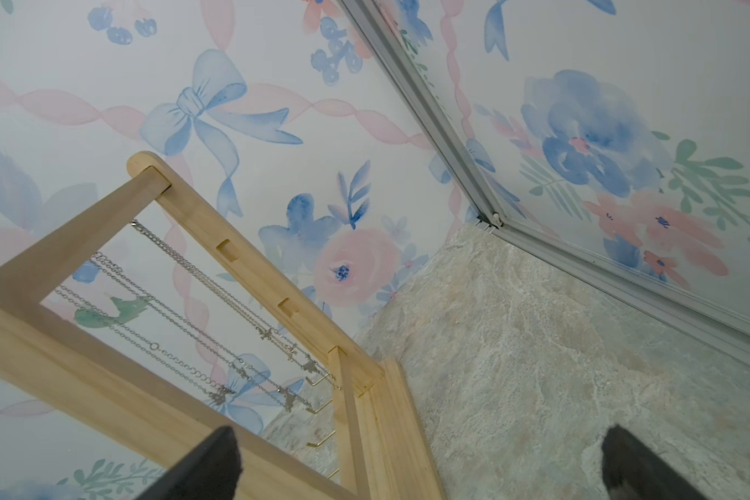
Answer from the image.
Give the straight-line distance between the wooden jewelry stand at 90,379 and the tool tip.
17.0 centimeters

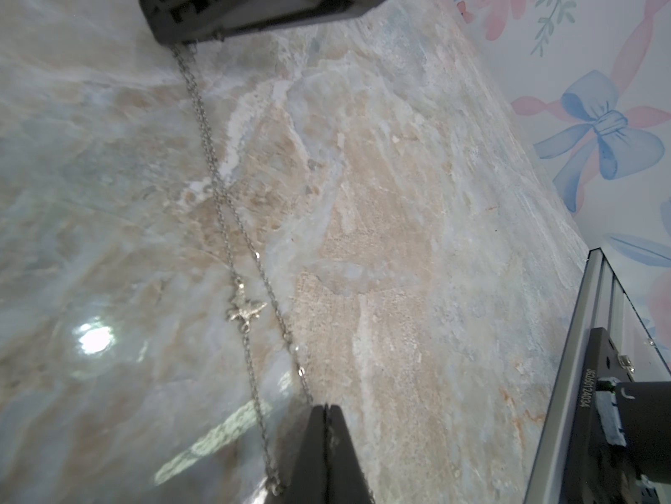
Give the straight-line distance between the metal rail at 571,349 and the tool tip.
26.3 centimeters

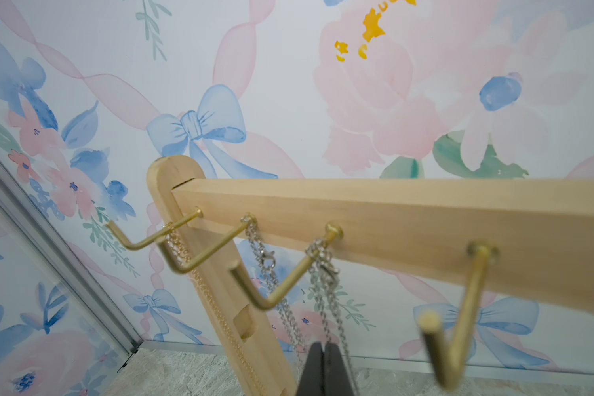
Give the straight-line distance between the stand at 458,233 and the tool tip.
6.3 centimeters

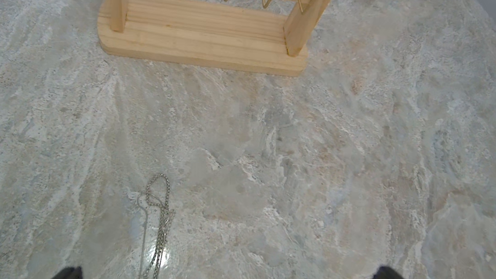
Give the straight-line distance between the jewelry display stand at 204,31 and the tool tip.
30.3 centimeters

